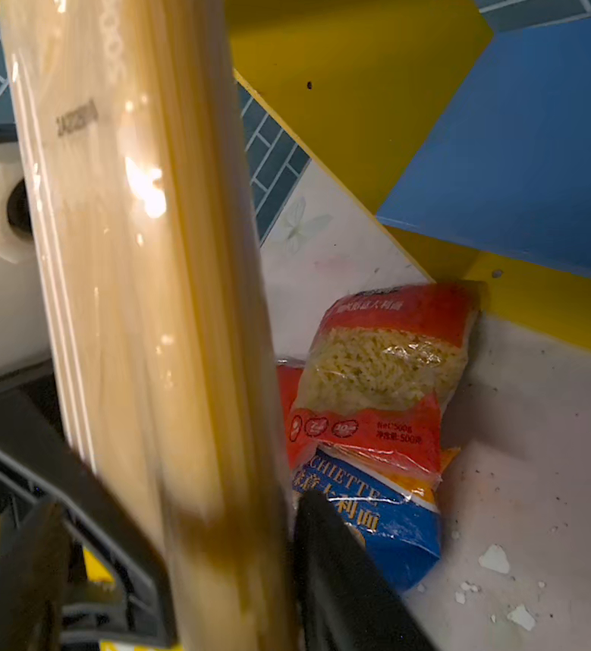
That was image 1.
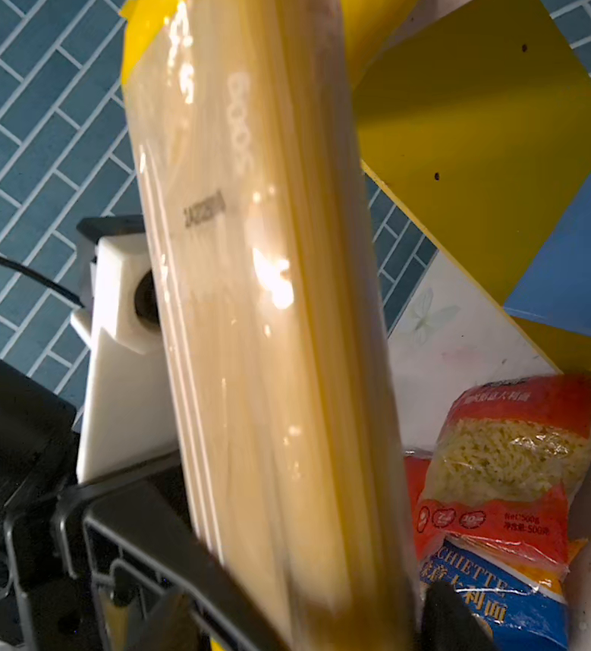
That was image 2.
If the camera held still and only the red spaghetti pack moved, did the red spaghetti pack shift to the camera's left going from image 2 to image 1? yes
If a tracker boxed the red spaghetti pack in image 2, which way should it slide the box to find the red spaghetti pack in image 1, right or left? left
